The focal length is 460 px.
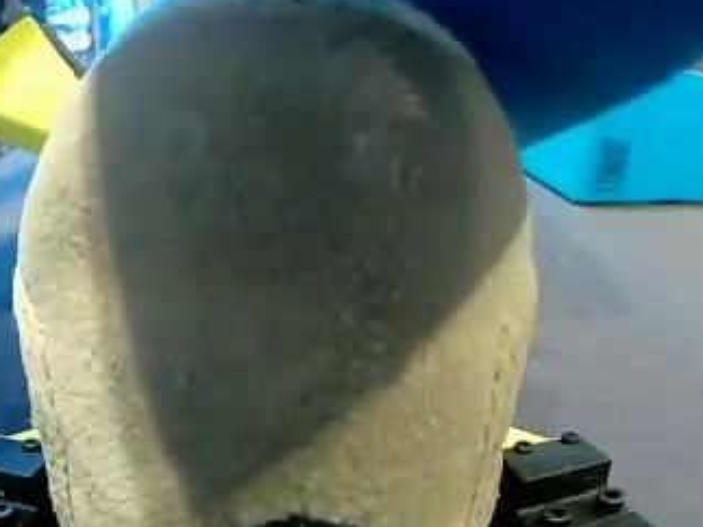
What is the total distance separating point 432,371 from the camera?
0.056 metres

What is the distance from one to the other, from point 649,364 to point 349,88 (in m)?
0.209

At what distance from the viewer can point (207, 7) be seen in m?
0.049

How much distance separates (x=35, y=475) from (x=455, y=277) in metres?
0.081

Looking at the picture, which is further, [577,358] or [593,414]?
[577,358]

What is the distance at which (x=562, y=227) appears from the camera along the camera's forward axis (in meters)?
0.329

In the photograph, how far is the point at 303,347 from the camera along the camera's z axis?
0.052 metres

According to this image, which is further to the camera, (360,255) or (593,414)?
(593,414)

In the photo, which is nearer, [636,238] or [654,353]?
[654,353]

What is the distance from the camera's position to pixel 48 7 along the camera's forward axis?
152.8 cm

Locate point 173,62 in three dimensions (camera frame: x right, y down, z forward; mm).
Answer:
(-21, -24, 48)

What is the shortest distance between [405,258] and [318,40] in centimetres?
2.8

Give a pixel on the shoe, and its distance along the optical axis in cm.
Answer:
[270,258], 5.1 cm

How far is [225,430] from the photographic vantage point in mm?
51

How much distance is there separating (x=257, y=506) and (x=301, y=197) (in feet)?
0.128

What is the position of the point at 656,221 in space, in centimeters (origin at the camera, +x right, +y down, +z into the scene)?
(28.5, -3.5, 35.6)

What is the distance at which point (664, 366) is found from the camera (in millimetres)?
181

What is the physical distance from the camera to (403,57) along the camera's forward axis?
2.06 inches
